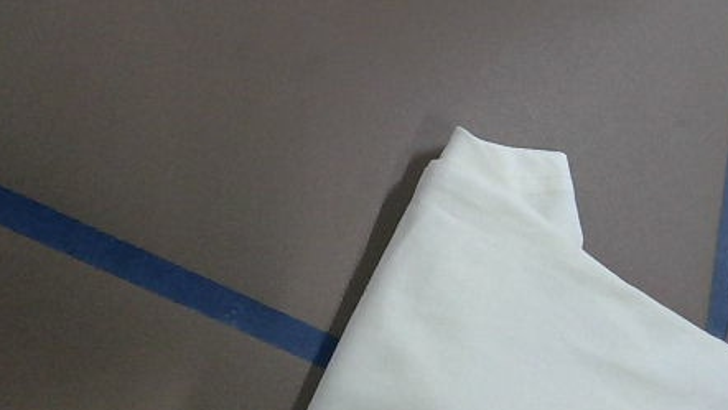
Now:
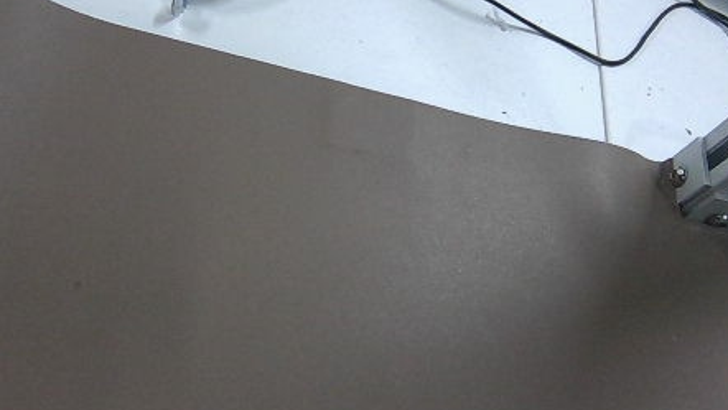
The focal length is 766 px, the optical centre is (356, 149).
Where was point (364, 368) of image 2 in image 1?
out of view
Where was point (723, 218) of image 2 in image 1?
out of view
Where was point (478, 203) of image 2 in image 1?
out of view
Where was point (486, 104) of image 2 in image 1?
out of view
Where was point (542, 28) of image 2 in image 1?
out of view
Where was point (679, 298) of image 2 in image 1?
out of view
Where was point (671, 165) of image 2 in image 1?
out of view
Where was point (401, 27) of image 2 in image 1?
out of view
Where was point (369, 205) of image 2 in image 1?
out of view
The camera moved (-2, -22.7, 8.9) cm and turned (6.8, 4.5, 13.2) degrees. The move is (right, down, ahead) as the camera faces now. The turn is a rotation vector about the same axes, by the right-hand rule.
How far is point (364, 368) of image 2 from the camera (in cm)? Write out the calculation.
Match in image 1: out of view, so can't triangulate
Depth by eye ≈ 27.7 cm
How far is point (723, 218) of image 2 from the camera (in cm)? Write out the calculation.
Match in image 1: out of view, so can't triangulate
Depth by eye ≈ 34.7 cm
